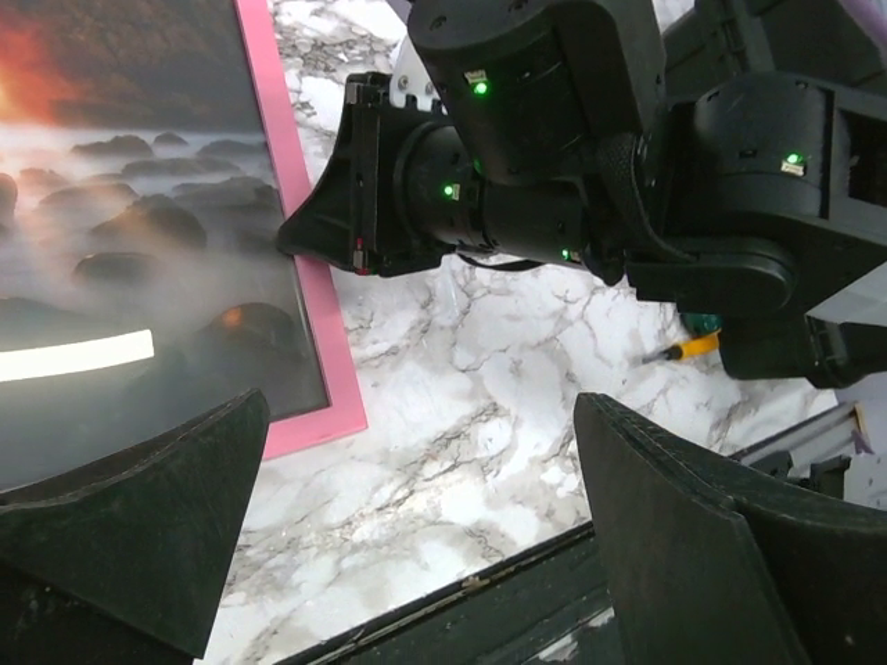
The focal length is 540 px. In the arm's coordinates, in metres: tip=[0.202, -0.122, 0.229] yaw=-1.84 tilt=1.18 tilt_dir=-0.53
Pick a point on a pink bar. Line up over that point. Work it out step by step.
Pink bar: at (291, 435)
Spot straight below the gripper: (250, 439)
Gap right in the image: about 0.021 m
Gap up in the image: about 0.002 m
Image right, in the arm's axes = (cos(yaw), sin(yaw)) = (cos(-1.84), sin(-1.84)) = (-0.266, -0.964)
Image up, in the arm's axes = (-sin(yaw), cos(yaw)) = (0.964, -0.266)
Move = gap right * image right + gap up * image up = 0.021 * (-0.266, -0.964) + 0.002 * (0.964, -0.266) = (-0.004, -0.021) m
New position = tip + move = (0.202, -0.122) + (-0.004, -0.021) = (0.198, -0.143) m
Distance to move = sqrt((-0.004)^2 + (-0.021)^2) = 0.021 m
Lined up before moving (within 0.02 m)? 0.021 >= 0.02, so no
